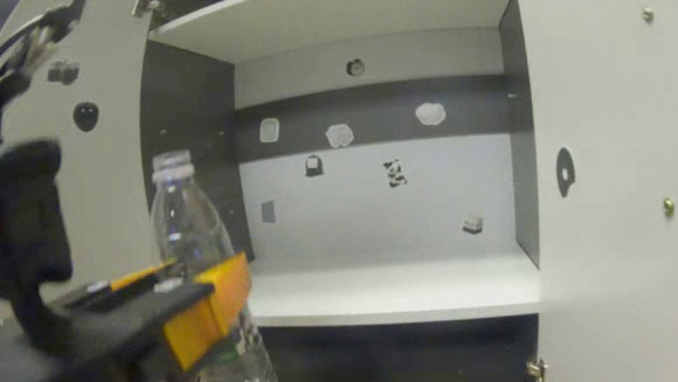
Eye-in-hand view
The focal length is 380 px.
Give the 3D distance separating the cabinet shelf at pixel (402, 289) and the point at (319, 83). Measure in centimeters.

47.1cm

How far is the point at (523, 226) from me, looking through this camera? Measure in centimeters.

53.7cm

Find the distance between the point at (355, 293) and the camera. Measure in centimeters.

44.5cm

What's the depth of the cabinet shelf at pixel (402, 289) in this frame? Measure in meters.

0.436m

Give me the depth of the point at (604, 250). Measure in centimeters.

18.1cm

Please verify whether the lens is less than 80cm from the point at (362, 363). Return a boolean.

true

